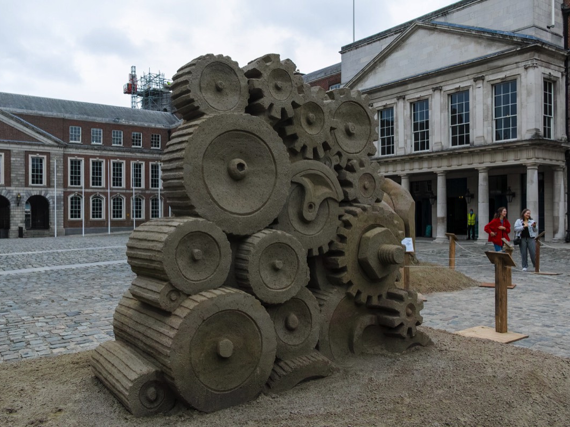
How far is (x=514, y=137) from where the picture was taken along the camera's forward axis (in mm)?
22921

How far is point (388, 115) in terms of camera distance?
2858cm

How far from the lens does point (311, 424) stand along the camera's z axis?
10.7 ft

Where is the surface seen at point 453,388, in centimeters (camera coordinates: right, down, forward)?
(136, 142, 394)

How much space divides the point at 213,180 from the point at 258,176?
432 millimetres

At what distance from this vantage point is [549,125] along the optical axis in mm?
23257

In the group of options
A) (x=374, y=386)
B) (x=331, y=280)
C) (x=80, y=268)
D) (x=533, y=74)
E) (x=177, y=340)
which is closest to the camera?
(x=177, y=340)

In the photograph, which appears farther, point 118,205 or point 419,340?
point 118,205

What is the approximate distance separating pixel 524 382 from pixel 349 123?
2.85 m

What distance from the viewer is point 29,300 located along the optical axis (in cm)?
913

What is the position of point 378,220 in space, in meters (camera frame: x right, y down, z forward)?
(0.95, 0.07, 4.94)

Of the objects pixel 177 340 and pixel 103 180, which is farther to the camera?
pixel 103 180

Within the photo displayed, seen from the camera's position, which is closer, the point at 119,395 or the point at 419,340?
the point at 119,395

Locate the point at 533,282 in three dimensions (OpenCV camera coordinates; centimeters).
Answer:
(593, 164, 1167)

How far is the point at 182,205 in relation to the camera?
3754 millimetres

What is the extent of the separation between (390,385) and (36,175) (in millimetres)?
43495

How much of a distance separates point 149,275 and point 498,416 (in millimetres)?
2754

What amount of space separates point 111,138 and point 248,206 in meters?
45.4

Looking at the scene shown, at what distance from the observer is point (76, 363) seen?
187 inches

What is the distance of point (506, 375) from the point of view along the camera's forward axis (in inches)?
167

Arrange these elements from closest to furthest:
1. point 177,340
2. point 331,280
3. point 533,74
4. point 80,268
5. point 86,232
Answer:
point 177,340 < point 331,280 < point 80,268 < point 533,74 < point 86,232

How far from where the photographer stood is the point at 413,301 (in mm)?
5021

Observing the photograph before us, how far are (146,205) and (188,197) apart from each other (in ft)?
148
